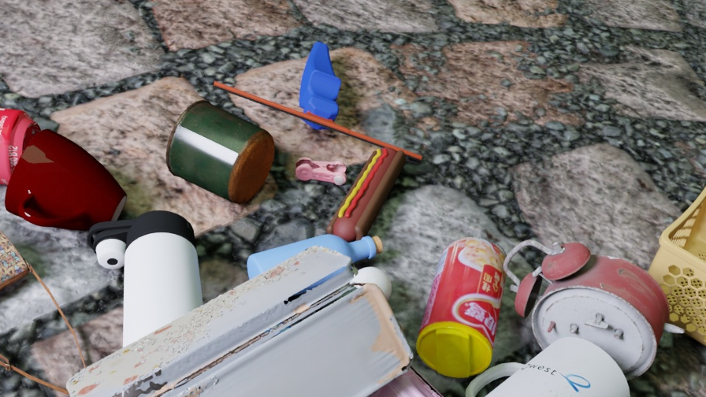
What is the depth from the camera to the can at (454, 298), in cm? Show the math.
Edges: (474, 237), (449, 377)
Real size parallel to the image plane: about 13.1 cm
Size in the image = sqrt((474 - 449)^2 + (377 - 237)^2) = 142 px
Focal length: about 720 px
Depth = focal length * real size / size in the image = 720 * 13.1 / 142 = 66.4 cm
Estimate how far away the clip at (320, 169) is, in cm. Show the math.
Edges: (295, 169), (346, 176)
Real size parallel to the image plane: about 5.7 cm
Size in the image = sqrt((346 - 295)^2 + (176 - 169)^2) = 51 px
Depth = focal length * real size / size in the image = 720 * 5.7 / 51 = 80.5 cm
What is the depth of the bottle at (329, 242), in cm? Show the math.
Edges: (246, 263), (381, 241)
Real size parallel to the image plane: about 13.0 cm
Size in the image = sqrt((381 - 246)^2 + (263 - 241)^2) = 137 px
Depth = focal length * real size / size in the image = 720 * 13.0 / 137 = 68.3 cm
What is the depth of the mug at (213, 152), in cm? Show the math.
Edges: (173, 129), (268, 175)
Real size parallel to the image plane: about 11.1 cm
Size in the image = sqrt((268 - 173)^2 + (175 - 129)^2) = 106 px
Depth = focal length * real size / size in the image = 720 * 11.1 / 106 = 75.4 cm
